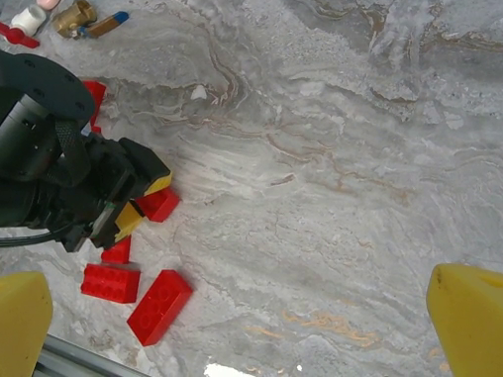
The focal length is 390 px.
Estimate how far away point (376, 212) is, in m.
0.309
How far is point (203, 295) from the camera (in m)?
0.363
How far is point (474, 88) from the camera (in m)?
0.300
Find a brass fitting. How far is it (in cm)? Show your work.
Pixel: (80, 13)
Edges: (57, 32), (91, 5)
Size in pixels = √((91 - 57)² + (32 - 5)²) = 43 px
True size ≈ 6.5 cm
Distance = focal length × true size / size in pixels = 390 × 6.5 / 43 = 59.0 cm
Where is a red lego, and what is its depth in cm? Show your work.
Pixel: (161, 303)
Edges: (137, 338), (181, 276)
Size in pixels = √((181 - 137)² + (338 - 276)²) = 76 px
True size ≈ 6.8 cm
Distance = focal length × true size / size in pixels = 390 × 6.8 / 76 = 34.9 cm
